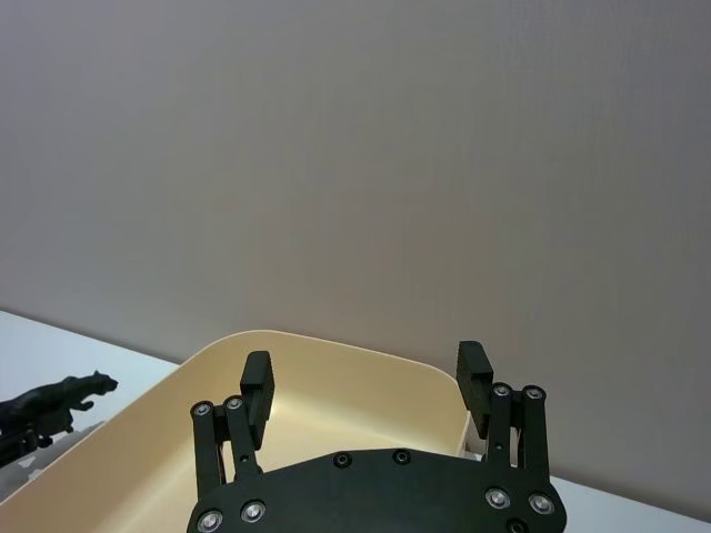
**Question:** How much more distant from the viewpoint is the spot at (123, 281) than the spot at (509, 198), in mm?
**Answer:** 211 mm

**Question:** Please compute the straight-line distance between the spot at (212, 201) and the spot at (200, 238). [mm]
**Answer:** 45 mm

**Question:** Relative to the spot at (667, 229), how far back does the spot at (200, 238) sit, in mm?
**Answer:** 162 mm

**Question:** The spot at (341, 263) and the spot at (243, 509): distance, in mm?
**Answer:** 260 mm

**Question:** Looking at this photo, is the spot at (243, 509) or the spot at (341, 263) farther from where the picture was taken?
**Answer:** the spot at (341, 263)

